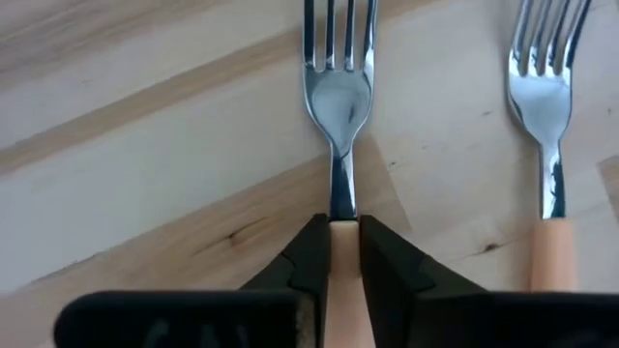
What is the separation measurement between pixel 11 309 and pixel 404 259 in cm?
12.0

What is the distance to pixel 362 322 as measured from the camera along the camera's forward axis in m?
0.10

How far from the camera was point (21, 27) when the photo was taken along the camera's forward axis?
3.53 inches

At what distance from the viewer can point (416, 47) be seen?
3.91 inches

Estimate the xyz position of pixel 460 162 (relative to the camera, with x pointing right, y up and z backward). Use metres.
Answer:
(0.049, 0.004, -0.104)

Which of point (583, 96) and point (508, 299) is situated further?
point (583, 96)

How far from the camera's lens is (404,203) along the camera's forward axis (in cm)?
10.4

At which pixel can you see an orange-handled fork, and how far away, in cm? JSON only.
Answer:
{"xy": [337, 106], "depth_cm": 9.8}

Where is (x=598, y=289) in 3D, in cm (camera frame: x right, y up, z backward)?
(10.4, -4.2, -11.4)

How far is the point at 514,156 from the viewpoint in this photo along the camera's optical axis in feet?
0.35

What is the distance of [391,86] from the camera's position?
0.10 meters

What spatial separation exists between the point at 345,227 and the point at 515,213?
0.06 m

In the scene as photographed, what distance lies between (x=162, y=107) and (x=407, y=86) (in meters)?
0.08

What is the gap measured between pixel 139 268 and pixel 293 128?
66 millimetres

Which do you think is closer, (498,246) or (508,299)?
(508,299)

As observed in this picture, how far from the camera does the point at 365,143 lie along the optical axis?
101 millimetres

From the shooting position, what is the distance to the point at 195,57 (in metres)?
0.09
